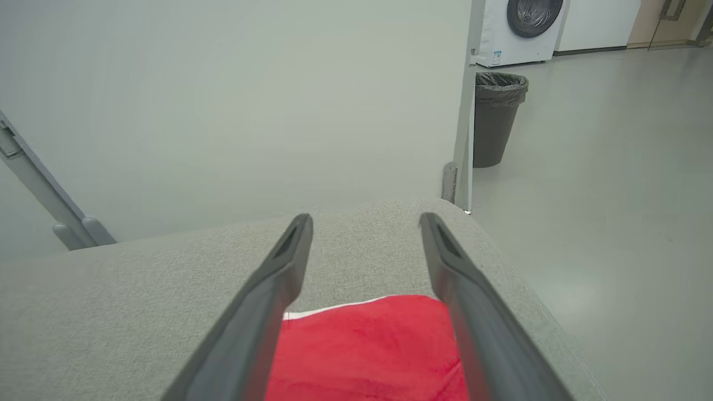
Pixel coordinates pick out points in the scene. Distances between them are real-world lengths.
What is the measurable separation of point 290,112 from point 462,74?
0.34 meters

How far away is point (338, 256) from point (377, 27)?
1.321 ft

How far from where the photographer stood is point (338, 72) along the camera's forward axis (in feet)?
1.65

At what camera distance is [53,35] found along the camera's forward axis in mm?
419

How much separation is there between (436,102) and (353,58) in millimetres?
190

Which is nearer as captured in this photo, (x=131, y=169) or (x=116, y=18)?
(x=116, y=18)

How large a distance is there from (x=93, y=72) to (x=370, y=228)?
1.841 feet

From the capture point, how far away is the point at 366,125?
0.57 m

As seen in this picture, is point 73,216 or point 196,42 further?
point 73,216

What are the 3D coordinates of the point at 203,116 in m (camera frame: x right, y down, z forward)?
(-0.292, -0.159, 0.526)

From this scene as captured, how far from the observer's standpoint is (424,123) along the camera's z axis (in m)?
0.58

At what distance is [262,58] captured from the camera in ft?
1.56

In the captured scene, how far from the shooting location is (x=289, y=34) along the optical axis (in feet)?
1.51

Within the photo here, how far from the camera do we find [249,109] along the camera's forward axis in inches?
20.77

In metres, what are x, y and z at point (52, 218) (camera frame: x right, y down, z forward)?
(-0.722, 0.046, 0.619)

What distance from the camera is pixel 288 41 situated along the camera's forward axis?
1.526 feet
